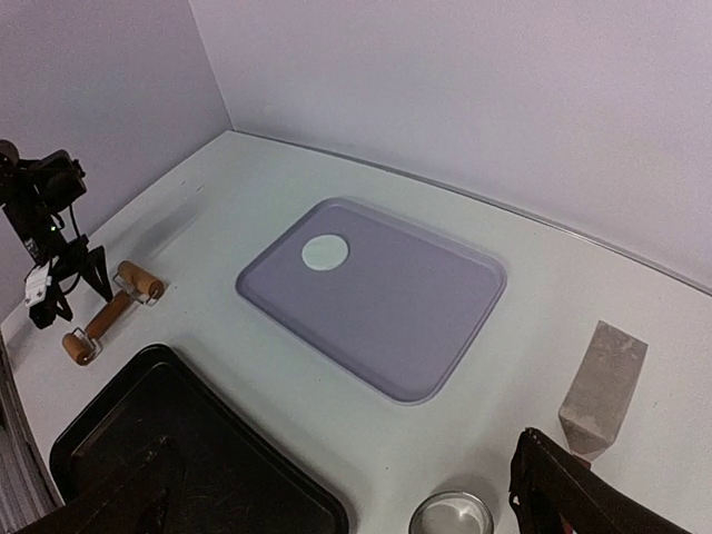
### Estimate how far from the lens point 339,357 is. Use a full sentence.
Point 339,357 appears at a camera distance of 41.6 cm.

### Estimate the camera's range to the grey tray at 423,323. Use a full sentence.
In this image, the depth of the grey tray at 423,323 is roughly 42.8 cm.

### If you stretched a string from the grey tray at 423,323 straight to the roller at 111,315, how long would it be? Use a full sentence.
Measured in 3D, the distance from the grey tray at 423,323 to the roller at 111,315 is 45.5 cm.

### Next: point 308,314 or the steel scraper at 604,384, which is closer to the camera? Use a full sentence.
Of the two, point 308,314 and the steel scraper at 604,384, the one nearest the camera is the steel scraper at 604,384.

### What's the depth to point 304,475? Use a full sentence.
Point 304,475 lies at roughly 31.5 cm from the camera.

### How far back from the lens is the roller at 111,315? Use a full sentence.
The roller at 111,315 has a depth from the camera of 50.7 cm.

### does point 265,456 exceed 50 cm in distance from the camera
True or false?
False.

